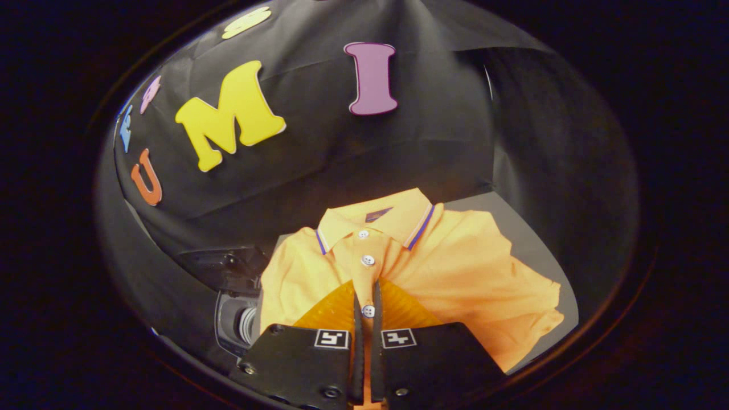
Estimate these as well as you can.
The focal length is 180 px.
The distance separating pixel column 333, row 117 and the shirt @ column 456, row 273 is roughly 528 mm.
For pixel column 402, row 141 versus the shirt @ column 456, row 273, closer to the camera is the shirt @ column 456, row 273.
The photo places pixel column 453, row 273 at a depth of 131 mm.
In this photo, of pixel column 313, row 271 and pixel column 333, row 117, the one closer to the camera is pixel column 313, row 271.
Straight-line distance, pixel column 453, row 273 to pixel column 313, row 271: 142 mm.
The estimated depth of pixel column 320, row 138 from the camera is 508 mm.
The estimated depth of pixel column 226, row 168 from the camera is 465 mm.
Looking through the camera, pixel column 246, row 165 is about 487 mm away.
